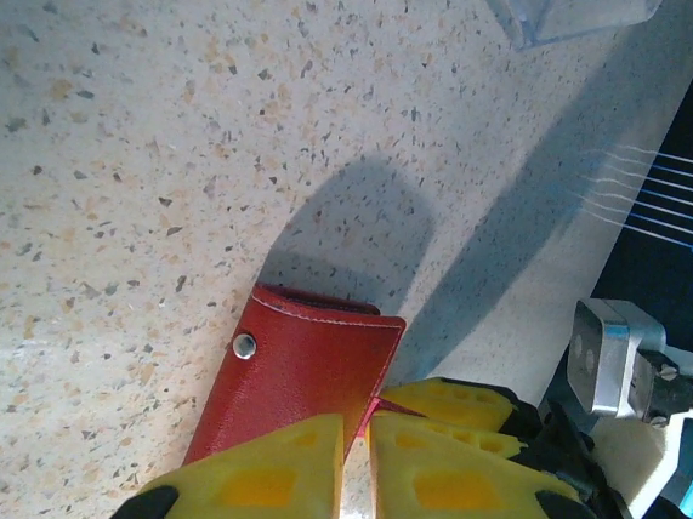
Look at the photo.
* **camera proximity pixel x=259, y=343 vs pixel x=679, y=301:** Pixel x=259, y=343.
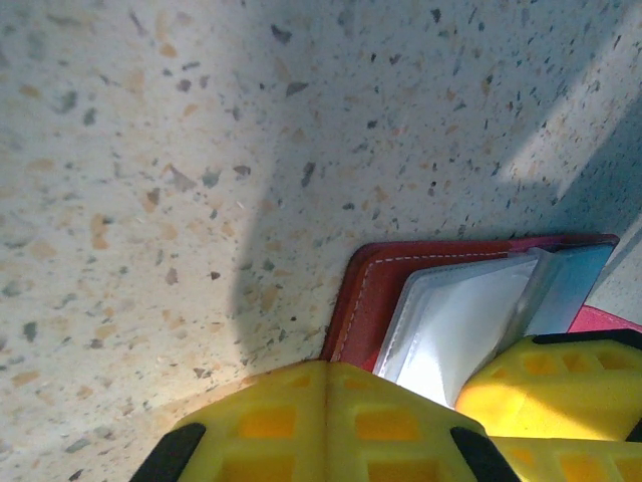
* **camera proximity pixel x=327, y=403 vs pixel x=419, y=382:** Pixel x=327, y=403.
